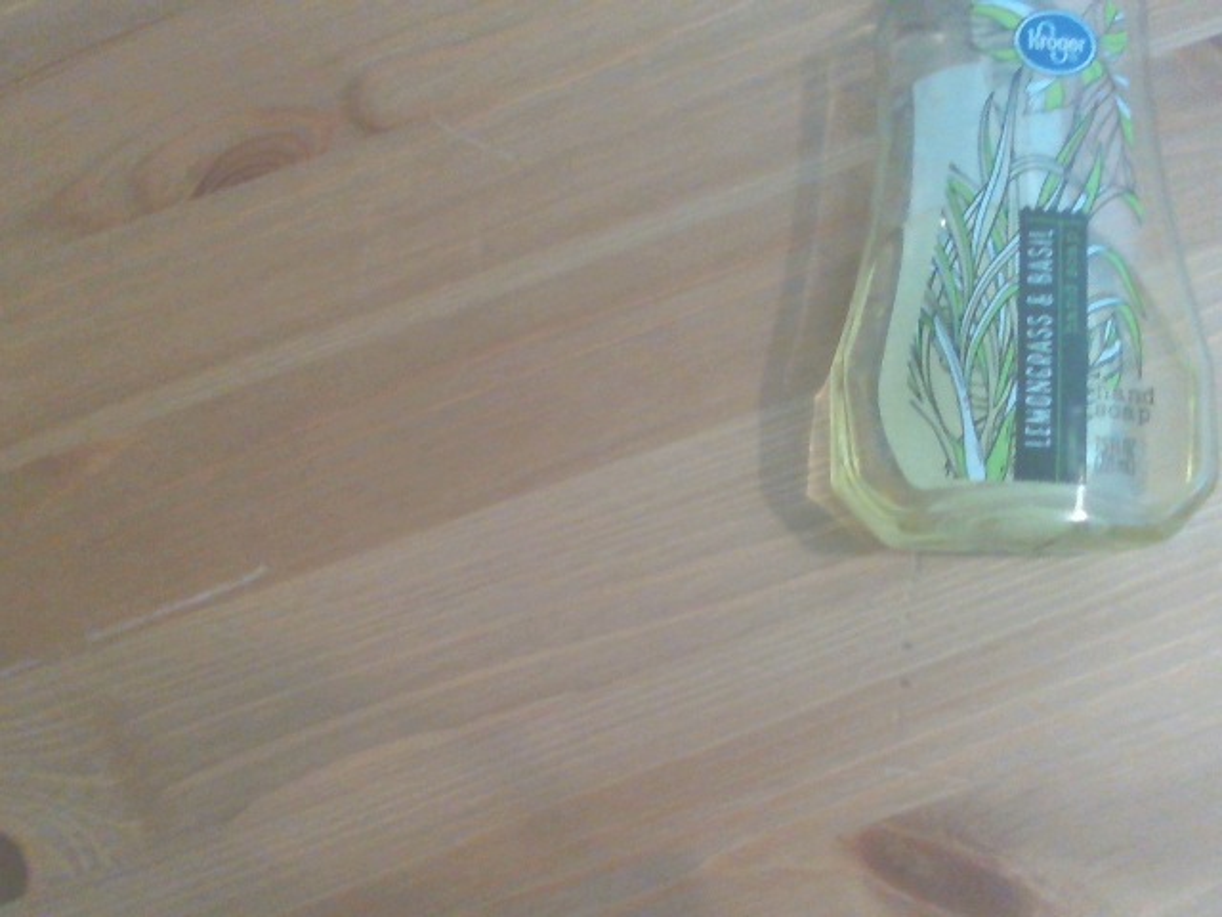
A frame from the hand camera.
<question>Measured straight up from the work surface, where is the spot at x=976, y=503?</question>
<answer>4 centimeters</answer>
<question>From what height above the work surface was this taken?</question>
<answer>26 centimeters</answer>
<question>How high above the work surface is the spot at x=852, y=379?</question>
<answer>3 centimeters</answer>
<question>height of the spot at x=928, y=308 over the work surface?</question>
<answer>4 centimeters</answer>
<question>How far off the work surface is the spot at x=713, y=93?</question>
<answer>0 centimeters</answer>
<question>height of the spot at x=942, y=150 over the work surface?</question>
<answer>3 centimeters</answer>
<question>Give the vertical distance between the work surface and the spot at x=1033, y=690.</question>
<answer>0 centimeters</answer>
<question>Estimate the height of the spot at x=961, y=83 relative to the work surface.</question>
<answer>3 centimeters</answer>
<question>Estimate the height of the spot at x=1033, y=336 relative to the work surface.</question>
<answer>4 centimeters</answer>
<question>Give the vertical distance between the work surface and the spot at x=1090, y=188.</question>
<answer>4 centimeters</answer>
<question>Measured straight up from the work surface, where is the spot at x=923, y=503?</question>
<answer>3 centimeters</answer>
